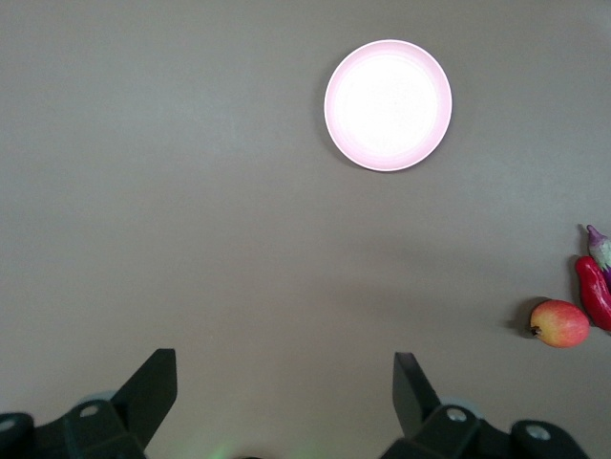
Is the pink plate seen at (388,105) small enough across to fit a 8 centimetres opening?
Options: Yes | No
No
